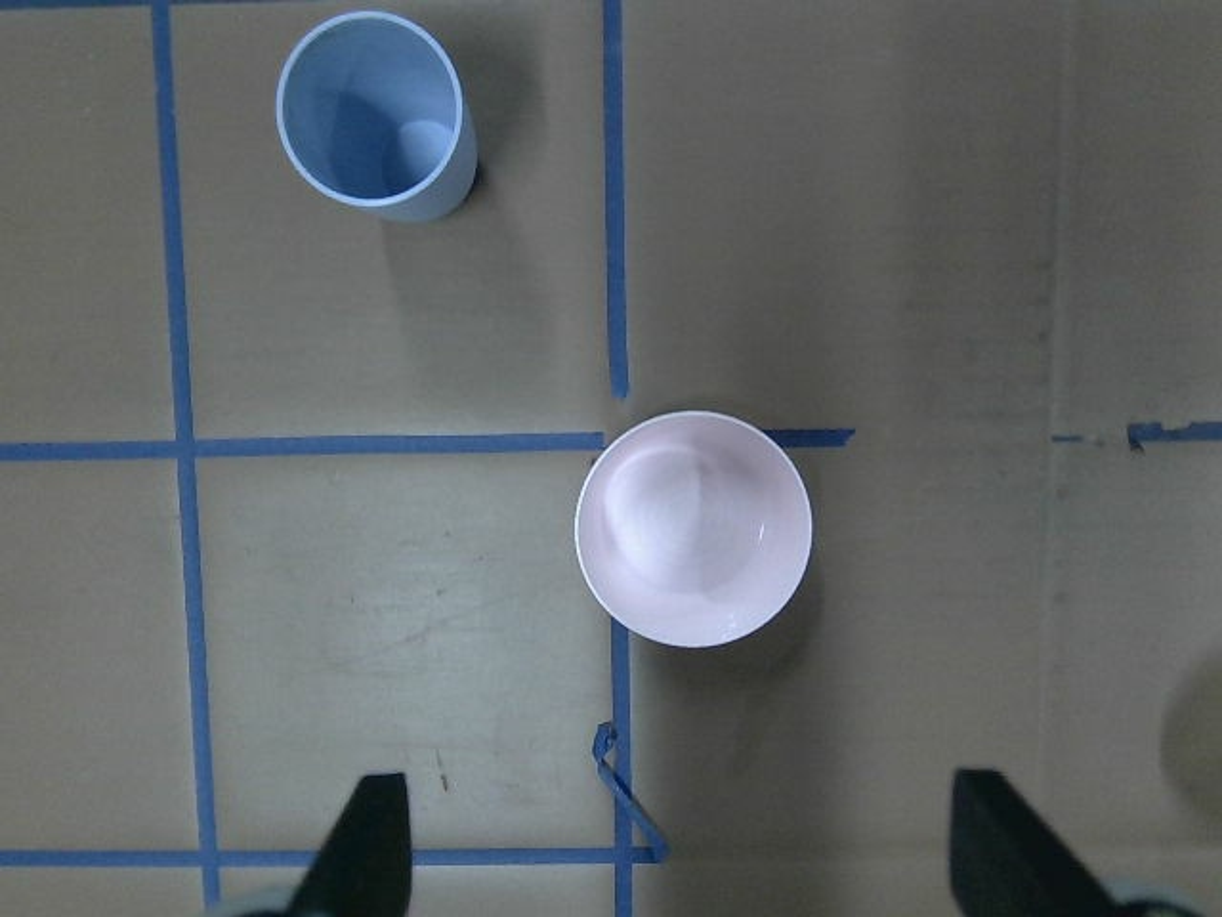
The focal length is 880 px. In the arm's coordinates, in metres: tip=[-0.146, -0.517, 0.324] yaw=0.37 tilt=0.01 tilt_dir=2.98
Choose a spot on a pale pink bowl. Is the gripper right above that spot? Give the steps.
Pale pink bowl: pixel (692, 530)
Where the gripper would land: (647, 509)
Error right in the picture ≈ 0.024 m
Error up in the picture ≈ -0.012 m
Picture right, in the arm's axes = (cos(yaw), sin(yaw)) = (cos(0.37), sin(0.37)) = (0.932, 0.362)
Picture up, in the arm's axes = (-sin(yaw), cos(yaw)) = (-0.362, 0.932)
Move = error right × picture right + error up × picture up = 0.024 × (0.932, 0.362) + (-0.012) × (-0.362, 0.932) = (0.027, -0.002) m
New position = tip + move = (-0.146, -0.517) + (0.027, -0.002) = (-0.119, -0.519) m
Distance to move = √(0.027² + (-0.002)²) = 0.027 m
Lined up (within 0.02 m)? 0.027 ≥ 0.02, so no
